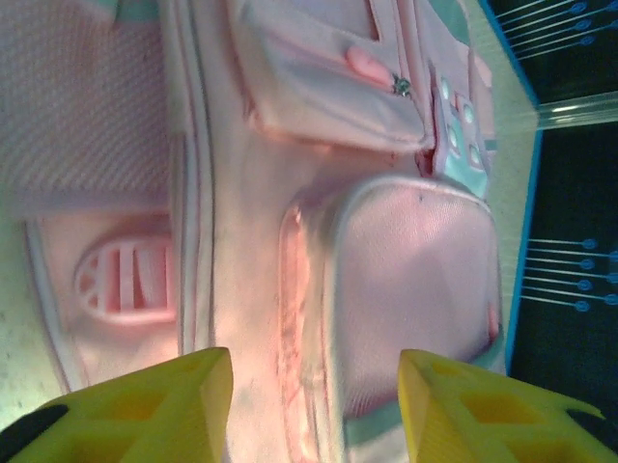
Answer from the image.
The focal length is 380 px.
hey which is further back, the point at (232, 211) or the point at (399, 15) The point at (399, 15)
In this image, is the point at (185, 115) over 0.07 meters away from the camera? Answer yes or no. Yes
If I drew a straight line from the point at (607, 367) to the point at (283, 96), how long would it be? 0.721 meters
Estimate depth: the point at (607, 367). 0.596 meters
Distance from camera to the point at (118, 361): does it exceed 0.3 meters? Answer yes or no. No
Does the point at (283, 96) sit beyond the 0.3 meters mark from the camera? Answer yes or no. No
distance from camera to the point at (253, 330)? 0.144 meters
